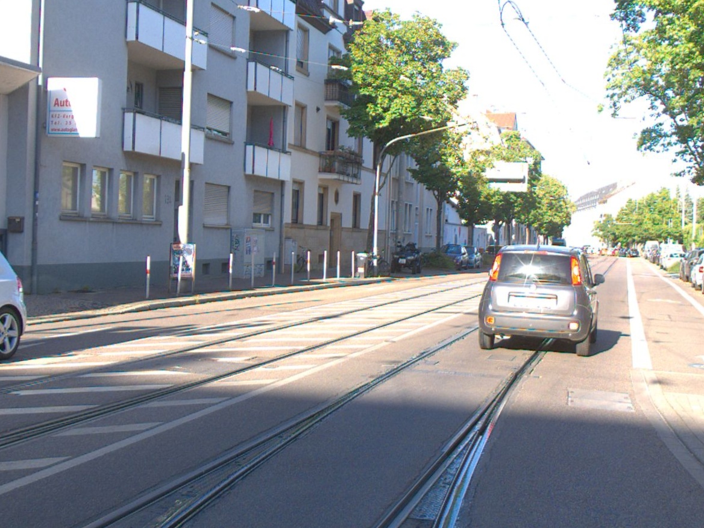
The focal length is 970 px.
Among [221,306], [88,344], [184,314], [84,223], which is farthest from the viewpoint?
[84,223]

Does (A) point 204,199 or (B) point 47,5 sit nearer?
(B) point 47,5

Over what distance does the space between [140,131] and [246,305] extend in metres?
6.36

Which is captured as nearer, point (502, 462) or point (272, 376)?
point (502, 462)

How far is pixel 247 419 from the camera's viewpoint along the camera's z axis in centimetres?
821

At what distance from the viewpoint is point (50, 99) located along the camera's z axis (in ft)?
74.5

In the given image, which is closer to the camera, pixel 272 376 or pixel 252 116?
pixel 272 376

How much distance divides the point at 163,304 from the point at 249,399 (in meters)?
13.8

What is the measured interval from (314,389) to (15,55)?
15.4 meters

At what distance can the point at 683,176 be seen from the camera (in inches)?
1737

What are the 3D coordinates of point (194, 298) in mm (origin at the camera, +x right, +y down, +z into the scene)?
(-3903, 804, 24042)

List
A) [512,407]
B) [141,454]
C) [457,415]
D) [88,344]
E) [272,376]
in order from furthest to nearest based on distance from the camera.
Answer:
[88,344] → [272,376] → [512,407] → [457,415] → [141,454]

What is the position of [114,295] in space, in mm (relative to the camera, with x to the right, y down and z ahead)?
(-5665, 707, 23179)

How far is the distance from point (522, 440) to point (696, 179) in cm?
3973

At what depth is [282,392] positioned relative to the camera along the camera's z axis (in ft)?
31.4

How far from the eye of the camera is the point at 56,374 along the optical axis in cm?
1038

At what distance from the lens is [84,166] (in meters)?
24.6

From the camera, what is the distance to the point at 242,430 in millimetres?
7804

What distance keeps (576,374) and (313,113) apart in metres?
31.3

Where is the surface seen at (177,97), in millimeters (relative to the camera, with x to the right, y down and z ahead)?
(-5563, -5068, 30815)

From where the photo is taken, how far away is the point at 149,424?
7878 millimetres

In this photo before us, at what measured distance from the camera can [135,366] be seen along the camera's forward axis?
1129 cm

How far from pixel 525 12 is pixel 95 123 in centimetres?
1076
